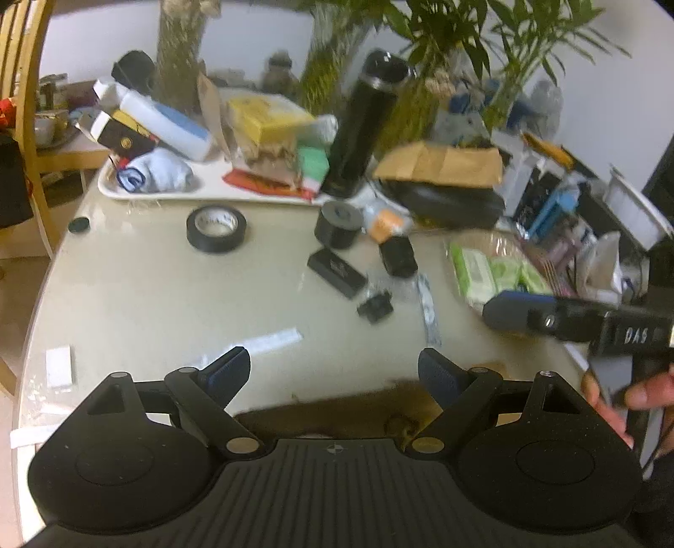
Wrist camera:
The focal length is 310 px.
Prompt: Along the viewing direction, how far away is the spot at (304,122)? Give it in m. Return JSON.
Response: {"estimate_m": 0.400}

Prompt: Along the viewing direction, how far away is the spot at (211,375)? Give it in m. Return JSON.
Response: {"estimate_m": 0.105}

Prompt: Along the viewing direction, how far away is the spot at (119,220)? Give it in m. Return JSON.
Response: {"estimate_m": 0.320}

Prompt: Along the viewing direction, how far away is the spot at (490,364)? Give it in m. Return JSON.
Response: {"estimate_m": 0.350}

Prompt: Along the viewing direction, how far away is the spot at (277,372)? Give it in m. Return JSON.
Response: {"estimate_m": 0.267}

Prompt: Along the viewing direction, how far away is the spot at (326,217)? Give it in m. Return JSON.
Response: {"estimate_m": 0.382}

